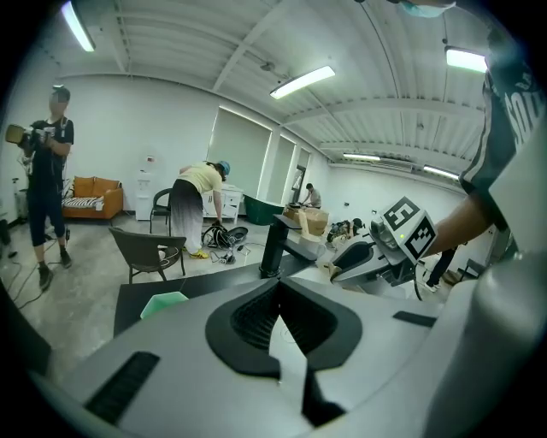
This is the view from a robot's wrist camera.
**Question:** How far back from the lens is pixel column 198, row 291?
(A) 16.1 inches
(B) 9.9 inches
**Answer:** (B) 9.9 inches

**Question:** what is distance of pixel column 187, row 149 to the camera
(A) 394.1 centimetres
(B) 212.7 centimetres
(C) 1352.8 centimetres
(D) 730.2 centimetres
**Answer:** (B) 212.7 centimetres

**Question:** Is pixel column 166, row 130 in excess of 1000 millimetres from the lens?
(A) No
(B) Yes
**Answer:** (B) Yes

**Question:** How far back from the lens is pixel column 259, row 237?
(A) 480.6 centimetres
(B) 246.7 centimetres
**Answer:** (B) 246.7 centimetres

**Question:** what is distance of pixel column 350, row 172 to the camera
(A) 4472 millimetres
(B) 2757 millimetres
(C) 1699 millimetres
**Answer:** (A) 4472 millimetres

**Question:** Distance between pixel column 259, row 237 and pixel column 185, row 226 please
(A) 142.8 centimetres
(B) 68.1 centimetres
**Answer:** (A) 142.8 centimetres

